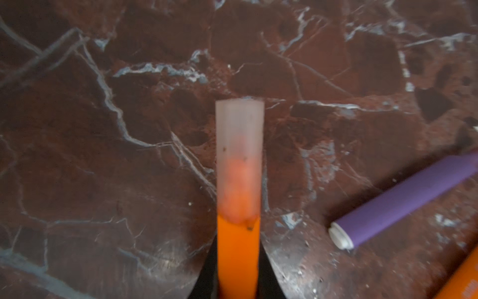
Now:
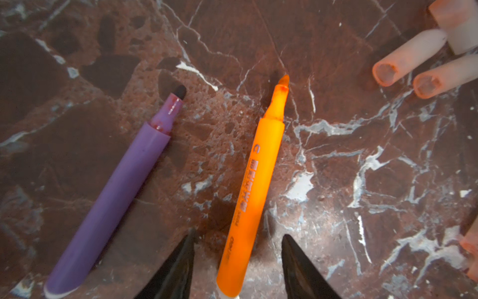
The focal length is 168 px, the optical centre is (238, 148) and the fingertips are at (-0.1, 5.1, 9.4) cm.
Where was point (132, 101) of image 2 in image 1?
[435, 132]
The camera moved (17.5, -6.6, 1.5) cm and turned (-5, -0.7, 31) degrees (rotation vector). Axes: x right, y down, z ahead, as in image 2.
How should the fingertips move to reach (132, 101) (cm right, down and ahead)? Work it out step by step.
Match in image 1: (435, 132)
Lens distortion: small
Without the rotation = (435, 132) rotated by (5, 0.7, -31) degrees = (405, 12)
Shift in x = 405 - 132 = 273 px
Pixels from centre = 405 - 238 = 167 px
Depth = (focal length * move right - pixels from centre * move ahead) / shift = (168 * 17.5 - 167 * 1.5) / 273 = (2940 - 250.5) / 273 = 2689.5 / 273 = 9.9 cm
Right of the camera: about -6.2 cm
Down from the camera: about -2.6 cm
From the fingertips = (right, down, depth) - fingertips = (-6.2, -2.6, 9.9) - (-0.1, 5.1, 9.4) = (-6.1, -7.7, 0.5) cm
Between the fingers? no
